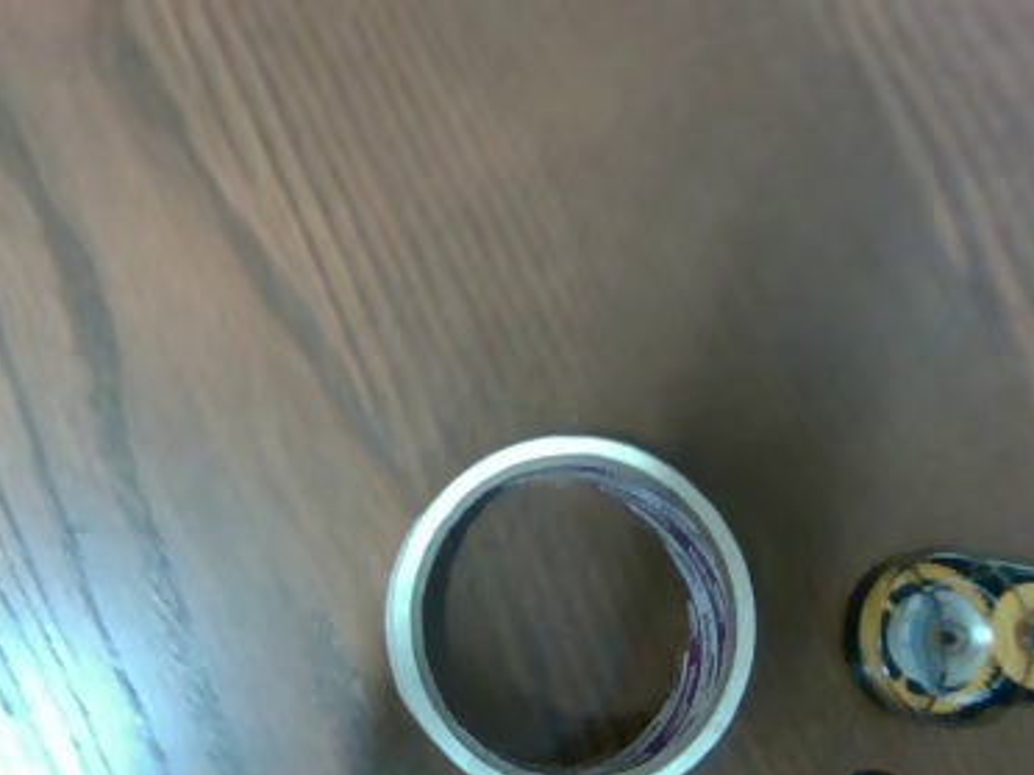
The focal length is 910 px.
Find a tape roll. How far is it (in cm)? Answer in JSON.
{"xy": [601, 462], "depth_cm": 23.4}
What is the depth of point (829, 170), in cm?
27.0
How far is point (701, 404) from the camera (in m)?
0.255
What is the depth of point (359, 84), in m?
0.258
